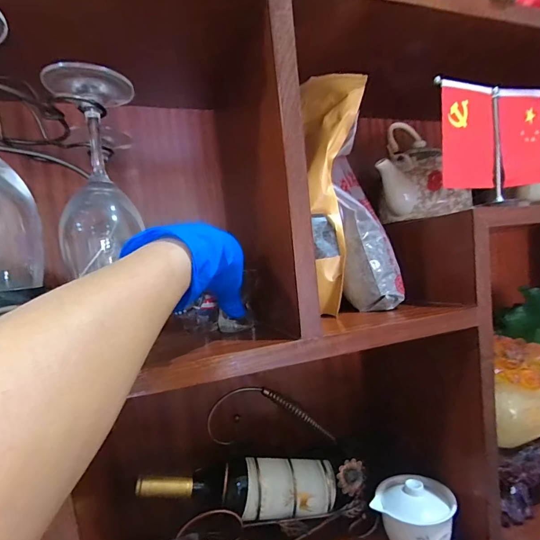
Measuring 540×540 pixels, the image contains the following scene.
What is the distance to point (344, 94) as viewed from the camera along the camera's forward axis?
0.397 m

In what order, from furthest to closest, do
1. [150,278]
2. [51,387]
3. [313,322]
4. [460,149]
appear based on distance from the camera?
[460,149] → [313,322] → [150,278] → [51,387]

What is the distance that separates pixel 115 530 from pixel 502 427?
0.531 m

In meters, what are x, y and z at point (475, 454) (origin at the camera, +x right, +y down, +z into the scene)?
(0.235, 0.210, 0.385)

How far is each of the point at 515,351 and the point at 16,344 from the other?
543 millimetres

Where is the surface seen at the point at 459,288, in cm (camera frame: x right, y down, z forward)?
(20.6, 2.1, 38.5)

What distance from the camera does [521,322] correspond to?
0.560 metres

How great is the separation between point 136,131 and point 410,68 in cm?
40.7

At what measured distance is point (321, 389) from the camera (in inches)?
22.38

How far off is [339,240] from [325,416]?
12.50 inches

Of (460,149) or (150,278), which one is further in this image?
(460,149)

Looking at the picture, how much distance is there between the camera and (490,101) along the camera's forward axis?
0.416 m

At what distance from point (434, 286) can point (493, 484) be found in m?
0.232

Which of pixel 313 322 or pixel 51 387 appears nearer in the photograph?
pixel 51 387

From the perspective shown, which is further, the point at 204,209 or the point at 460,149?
the point at 204,209

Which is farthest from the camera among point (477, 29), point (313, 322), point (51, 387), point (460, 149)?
point (477, 29)

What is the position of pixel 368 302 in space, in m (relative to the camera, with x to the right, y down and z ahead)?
(0.112, 0.038, 0.401)

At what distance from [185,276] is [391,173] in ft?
1.170

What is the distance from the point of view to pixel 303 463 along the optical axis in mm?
449

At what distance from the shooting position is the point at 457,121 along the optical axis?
39.8cm

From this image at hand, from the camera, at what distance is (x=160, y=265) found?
20.9 cm

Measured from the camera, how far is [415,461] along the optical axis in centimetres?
51.7

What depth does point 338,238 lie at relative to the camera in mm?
389
